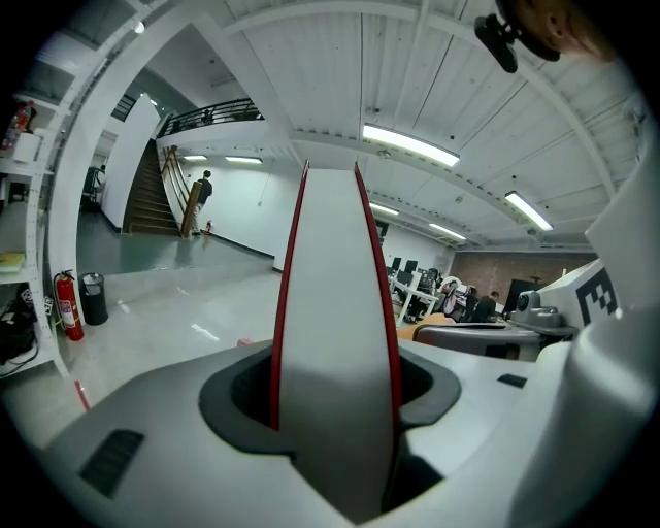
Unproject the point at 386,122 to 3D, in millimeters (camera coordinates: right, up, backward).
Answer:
(749, 1905, -1617)

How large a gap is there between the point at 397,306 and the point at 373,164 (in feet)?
10.283

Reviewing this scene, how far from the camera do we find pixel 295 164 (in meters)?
3.612

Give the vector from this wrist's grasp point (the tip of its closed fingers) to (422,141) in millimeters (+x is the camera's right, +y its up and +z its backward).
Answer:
(993, 1379, -1195)

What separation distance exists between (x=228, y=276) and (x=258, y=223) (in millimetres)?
1982

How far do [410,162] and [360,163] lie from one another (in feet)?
3.733

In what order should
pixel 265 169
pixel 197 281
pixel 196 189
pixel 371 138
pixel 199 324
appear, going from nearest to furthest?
pixel 199 324 → pixel 197 281 → pixel 371 138 → pixel 196 189 → pixel 265 169

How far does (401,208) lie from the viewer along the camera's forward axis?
4.069 metres

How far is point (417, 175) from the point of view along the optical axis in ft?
8.452

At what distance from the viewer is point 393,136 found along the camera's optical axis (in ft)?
4.591

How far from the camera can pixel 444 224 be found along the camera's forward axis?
3.914 m

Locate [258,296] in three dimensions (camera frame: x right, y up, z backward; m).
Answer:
(-1.065, -0.502, -2.137)

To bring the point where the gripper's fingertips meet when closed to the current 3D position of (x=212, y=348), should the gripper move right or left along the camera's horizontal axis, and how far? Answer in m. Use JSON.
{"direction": "left", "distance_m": 0.935}

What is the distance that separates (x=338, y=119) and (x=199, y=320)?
309.4 cm

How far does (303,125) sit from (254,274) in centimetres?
294.5

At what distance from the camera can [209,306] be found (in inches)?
56.36

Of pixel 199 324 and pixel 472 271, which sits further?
pixel 472 271

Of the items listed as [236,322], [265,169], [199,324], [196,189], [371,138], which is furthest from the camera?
[265,169]

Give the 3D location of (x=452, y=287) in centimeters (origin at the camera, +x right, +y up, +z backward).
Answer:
(246.2, -50.5, -267.6)

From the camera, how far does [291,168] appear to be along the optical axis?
3627mm

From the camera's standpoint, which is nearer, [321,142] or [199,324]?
[199,324]

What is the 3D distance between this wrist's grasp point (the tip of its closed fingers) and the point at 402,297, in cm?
382.6

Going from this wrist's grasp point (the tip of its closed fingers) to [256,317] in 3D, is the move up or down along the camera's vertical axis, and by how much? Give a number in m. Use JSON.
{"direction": "down", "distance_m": 0.576}

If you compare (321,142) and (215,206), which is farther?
(215,206)

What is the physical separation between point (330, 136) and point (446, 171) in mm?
2049

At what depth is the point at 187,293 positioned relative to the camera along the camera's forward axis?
1.430m

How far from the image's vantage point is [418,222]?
4.623 meters
